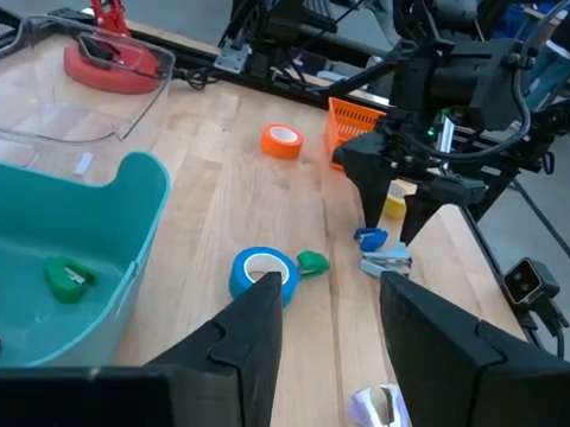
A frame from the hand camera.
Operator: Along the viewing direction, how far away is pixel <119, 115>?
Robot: 0.531 m.
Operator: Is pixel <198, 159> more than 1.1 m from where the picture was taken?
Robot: No.
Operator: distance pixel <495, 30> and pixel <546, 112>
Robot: 0.234 m.
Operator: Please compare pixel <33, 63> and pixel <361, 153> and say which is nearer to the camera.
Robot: Pixel <361, 153>.
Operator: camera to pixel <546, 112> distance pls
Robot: 0.770 m.
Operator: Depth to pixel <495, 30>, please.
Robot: 0.654 m.
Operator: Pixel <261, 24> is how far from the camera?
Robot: 0.681 m.
